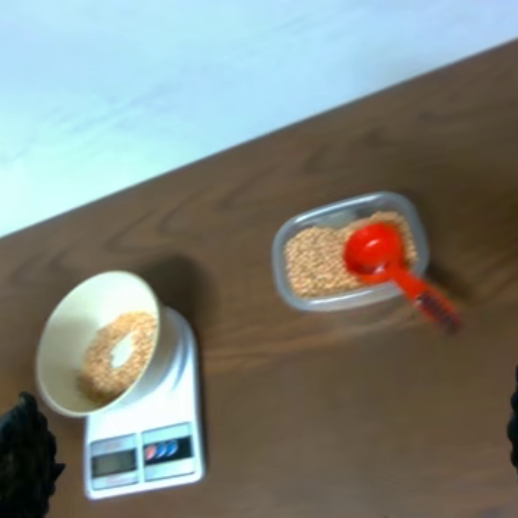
<question>tool tip to the scoop at pixel column 373, row 253, distance please
[A] 21 cm
[B] 11 cm
[C] 43 cm</question>
<answer>[C]</answer>
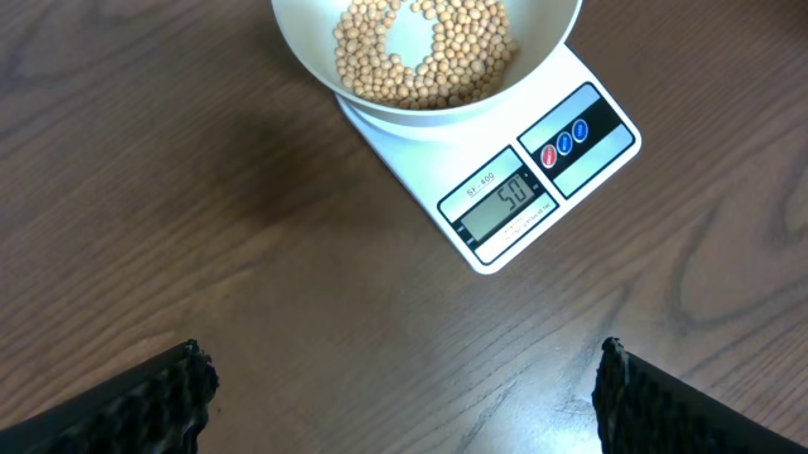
<question>tool tip to the white bowl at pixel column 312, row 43, distance please
[A] 22 cm
[B] 14 cm</question>
<answer>[A]</answer>
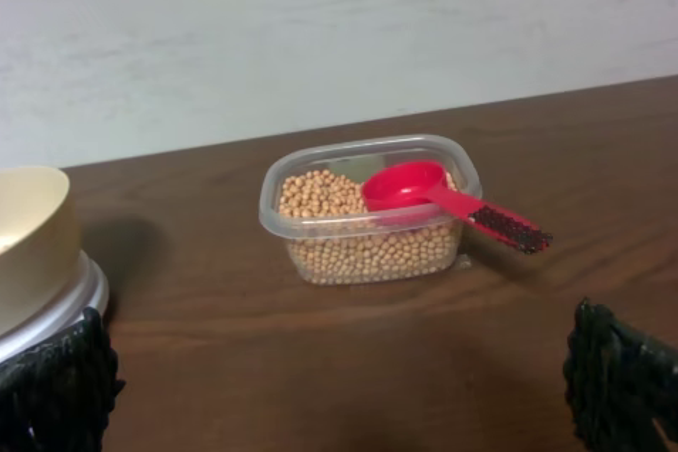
<question>tool tip to the plastic tub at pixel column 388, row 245, distance please
[A] 23 cm
[B] 45 cm</question>
<answer>[A]</answer>
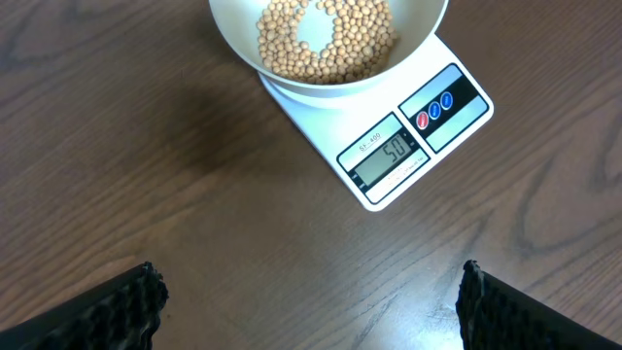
<question>tool tip to the white bowl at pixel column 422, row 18, distance please
[A] 38 cm
[B] 22 cm</question>
<answer>[B]</answer>
